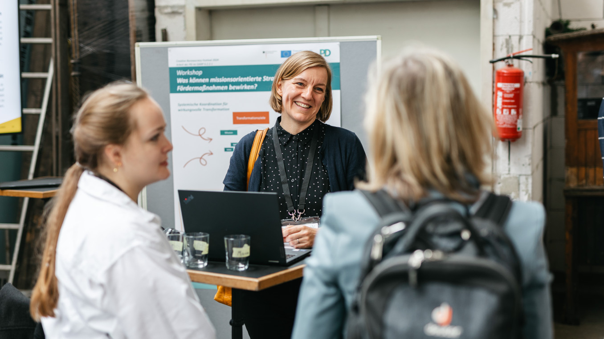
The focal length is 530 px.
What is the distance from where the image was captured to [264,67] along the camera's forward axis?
290 centimetres

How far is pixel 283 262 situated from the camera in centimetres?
160

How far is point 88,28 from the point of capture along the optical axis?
3.30 meters

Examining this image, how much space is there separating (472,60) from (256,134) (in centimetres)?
198

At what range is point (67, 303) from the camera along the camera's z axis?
1.16 m

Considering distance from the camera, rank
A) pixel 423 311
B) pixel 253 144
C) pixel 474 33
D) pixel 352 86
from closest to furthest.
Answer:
pixel 423 311
pixel 253 144
pixel 352 86
pixel 474 33

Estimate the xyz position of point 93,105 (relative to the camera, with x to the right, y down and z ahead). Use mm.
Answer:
(-495, -153, 1249)

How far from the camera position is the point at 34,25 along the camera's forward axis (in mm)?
3412

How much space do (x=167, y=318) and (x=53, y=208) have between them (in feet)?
1.35

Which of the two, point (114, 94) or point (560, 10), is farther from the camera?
point (560, 10)

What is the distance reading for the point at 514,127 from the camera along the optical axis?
313 cm

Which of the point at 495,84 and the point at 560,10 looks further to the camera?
the point at 560,10

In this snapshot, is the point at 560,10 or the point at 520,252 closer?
the point at 520,252

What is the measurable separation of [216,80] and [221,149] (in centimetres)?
39

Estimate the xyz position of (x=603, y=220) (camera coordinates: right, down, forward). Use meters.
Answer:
(2.20, 0.37, 3.83)

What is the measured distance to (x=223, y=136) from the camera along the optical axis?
298cm

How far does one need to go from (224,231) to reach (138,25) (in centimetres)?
227

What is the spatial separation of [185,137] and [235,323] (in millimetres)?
1466

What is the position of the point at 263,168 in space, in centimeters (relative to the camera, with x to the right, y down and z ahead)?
(-15, 0, 206)

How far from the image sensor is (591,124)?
3611mm

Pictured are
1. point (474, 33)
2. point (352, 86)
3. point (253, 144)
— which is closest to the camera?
point (253, 144)

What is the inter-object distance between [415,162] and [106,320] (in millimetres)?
746

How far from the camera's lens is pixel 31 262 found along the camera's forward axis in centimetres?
343
